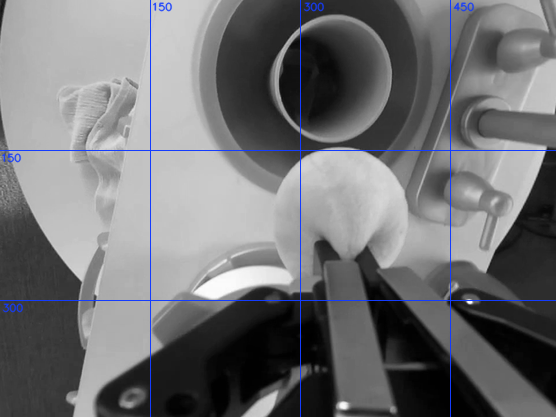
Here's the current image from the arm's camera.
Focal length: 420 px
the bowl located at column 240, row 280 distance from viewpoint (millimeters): 254
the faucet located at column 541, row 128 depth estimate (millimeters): 249
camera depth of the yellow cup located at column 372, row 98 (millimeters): 286
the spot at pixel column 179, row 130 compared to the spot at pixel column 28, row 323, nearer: spot at pixel column 179, row 130
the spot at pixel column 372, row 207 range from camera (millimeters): 154
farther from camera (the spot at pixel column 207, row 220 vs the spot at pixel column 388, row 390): spot at pixel column 207, row 220
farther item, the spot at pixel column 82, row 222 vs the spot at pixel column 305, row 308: spot at pixel column 82, row 222
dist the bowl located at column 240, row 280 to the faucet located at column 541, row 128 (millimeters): 195
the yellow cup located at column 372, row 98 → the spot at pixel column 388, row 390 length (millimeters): 240
